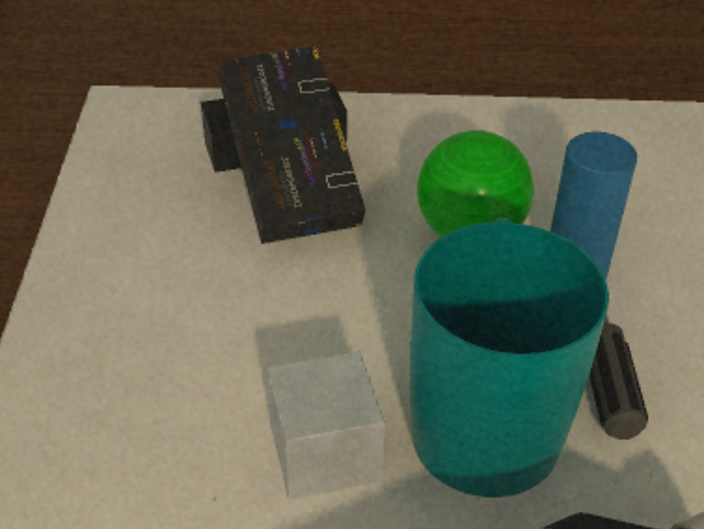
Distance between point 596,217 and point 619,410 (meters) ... 0.10m
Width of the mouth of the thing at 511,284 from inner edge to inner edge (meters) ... 0.08m
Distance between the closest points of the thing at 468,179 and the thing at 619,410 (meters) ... 0.05m
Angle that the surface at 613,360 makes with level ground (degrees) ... 7 deg
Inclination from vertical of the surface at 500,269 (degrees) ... 1 deg
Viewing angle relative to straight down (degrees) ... 48 deg
